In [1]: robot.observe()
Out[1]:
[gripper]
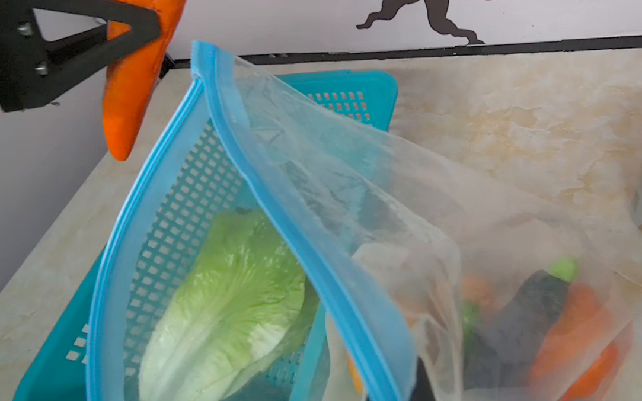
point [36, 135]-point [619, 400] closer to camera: point [619, 400]
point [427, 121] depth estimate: 473 millimeters
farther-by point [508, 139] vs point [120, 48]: 147 millimeters
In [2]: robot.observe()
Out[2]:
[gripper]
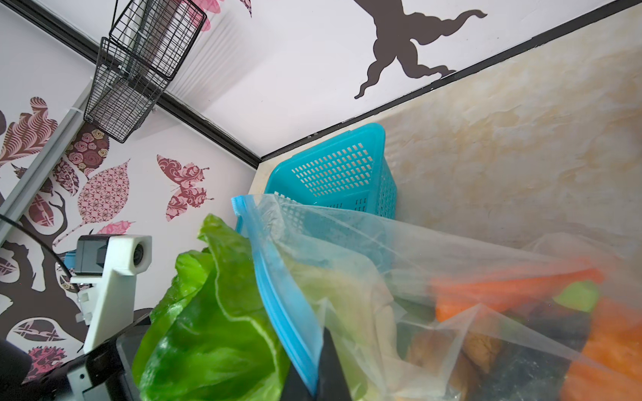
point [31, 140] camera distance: 528 millimeters
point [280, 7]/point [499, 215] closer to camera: point [499, 215]
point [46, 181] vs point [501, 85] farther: point [46, 181]
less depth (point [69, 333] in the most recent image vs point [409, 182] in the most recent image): point [409, 182] in the most recent image
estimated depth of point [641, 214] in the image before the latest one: 288 millimeters
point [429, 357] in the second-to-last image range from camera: 149 millimeters
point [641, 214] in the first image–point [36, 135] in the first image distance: 845 millimeters
